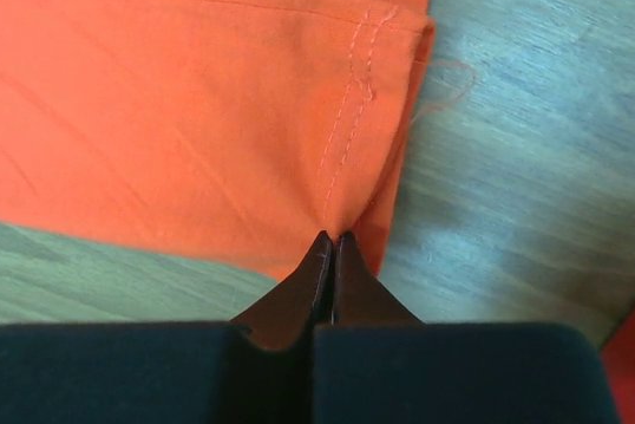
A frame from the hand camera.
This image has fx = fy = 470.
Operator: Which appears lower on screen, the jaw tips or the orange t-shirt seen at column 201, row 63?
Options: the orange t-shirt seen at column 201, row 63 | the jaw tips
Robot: the jaw tips
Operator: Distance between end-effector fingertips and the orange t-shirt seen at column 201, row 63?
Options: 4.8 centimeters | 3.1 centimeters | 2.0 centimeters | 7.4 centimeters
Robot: 7.4 centimeters
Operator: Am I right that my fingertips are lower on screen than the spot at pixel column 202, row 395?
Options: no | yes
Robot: no
